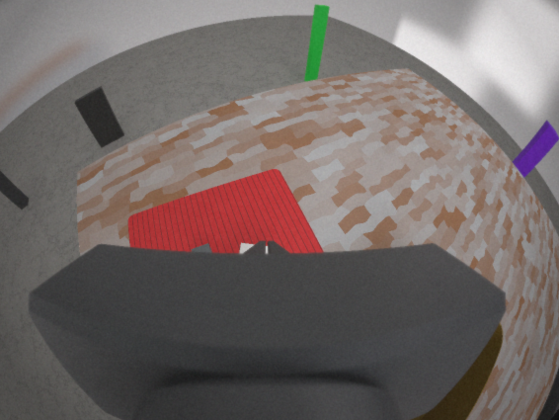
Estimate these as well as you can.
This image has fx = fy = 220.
So how far away from us is the spot at 110,150 in this picture?
a: 1.31 m b: 0.85 m c: 0.56 m
a
Could you tell me how far apart the spot at 73,241 and the spot at 236,63 really are?
a: 2.25 m b: 1.44 m c: 0.92 m
a
Checking: how far is the spot at 236,63 from my camera right now?
a: 3.19 m b: 1.28 m c: 2.02 m d: 5.03 m
c
What's the 3D distance the spot at 338,71 to the spot at 177,249?
a: 11.44 m b: 4.18 m c: 6.92 m d: 2.53 m
d
What's the camera's distance to the spot at 256,53?
a: 0.26 m b: 2.20 m c: 0.53 m d: 1.08 m
b
Straight-line distance, the spot at 256,53 to the spot at 324,122?
a: 2.47 m b: 5.95 m c: 1.59 m d: 3.83 m
a
Which has the larger distance to the camera, the spot at 338,71 or the spot at 73,241?
a: the spot at 338,71 b: the spot at 73,241
a
